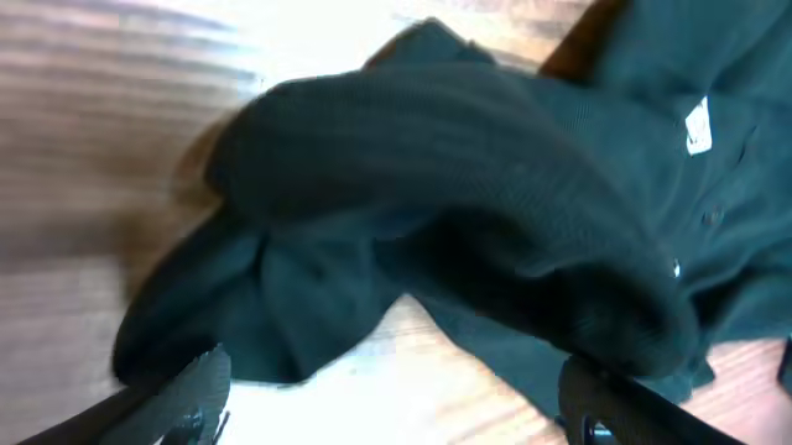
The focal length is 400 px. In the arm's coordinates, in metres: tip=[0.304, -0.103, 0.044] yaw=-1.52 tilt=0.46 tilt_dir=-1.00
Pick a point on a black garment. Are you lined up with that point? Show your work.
Black garment: at (567, 236)
Spot straight below the gripper: (340, 293)
Gap right in the picture ≈ 0.041 m
Gap up in the picture ≈ 0.031 m
Picture right, in the arm's axes = (cos(yaw), sin(yaw)) = (cos(-1.52), sin(-1.52)) = (0.051, -0.999)
Picture up, in the arm's axes = (-sin(yaw), cos(yaw)) = (0.999, 0.051)
Move = gap right × picture right + gap up × picture up = 0.041 × (0.051, -0.999) + 0.031 × (0.999, 0.051) = (0.033, -0.039) m
New position = tip + move = (0.304, -0.103) + (0.033, -0.039) = (0.337, -0.142) m
Distance to move = √(0.033² + (-0.039)²) = 0.051 m
Lined up (within 0.02 m)? 0.051 ≥ 0.02, so no
